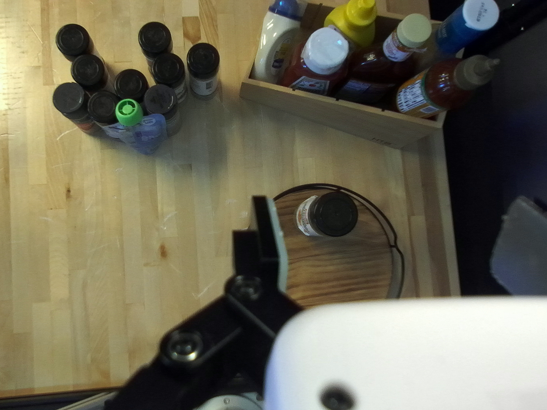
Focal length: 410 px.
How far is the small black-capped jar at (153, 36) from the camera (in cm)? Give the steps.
Physical size ≈ 4.6 cm
Edge pixels: (147, 22), (161, 54)
Size in pixels = √((161 - 147)² + (54 - 22)²) = 35 px
Depth = focal length · physical size / size in pixels = 410 · 4.6 / 35 = 53.9 cm
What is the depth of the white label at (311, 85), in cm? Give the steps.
Physical size ≈ 4.9 cm
Edge pixels: (294, 82), (328, 88)
Size in pixels = √((328 - 294)² + (88 - 82)²) = 35 px
Depth = focal length · physical size / size in pixels = 410 · 4.9 / 35 = 57.4 cm
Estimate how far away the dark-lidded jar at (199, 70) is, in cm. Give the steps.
Physical size ≈ 3.9 cm
Edge pixels: (188, 70), (218, 70)
Size in pixels = 218 - 188 = 30 px
Depth = focal length · physical size / size in pixels = 410 · 3.9 / 30 = 53.3 cm
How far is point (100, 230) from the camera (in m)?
0.637
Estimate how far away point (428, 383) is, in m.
0.065
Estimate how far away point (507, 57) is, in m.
0.739
